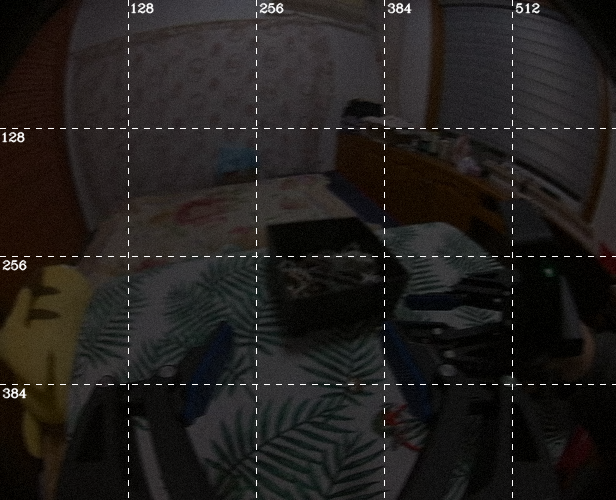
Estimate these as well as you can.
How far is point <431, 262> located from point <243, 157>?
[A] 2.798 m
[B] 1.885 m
B
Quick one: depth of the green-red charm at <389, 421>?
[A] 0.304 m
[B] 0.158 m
B
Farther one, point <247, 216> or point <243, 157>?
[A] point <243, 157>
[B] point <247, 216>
A
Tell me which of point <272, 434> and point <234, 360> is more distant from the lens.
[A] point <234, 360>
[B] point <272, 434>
A
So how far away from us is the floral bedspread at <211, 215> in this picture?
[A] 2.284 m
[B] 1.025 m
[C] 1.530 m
B
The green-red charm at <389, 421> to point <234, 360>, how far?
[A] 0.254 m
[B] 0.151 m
B
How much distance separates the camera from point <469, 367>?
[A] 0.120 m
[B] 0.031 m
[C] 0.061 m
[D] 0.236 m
A
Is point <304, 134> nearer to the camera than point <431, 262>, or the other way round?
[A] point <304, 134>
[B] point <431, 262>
B
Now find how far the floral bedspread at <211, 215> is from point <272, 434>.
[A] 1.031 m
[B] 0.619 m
A
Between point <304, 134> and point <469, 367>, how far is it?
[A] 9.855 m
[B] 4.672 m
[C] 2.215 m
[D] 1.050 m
C
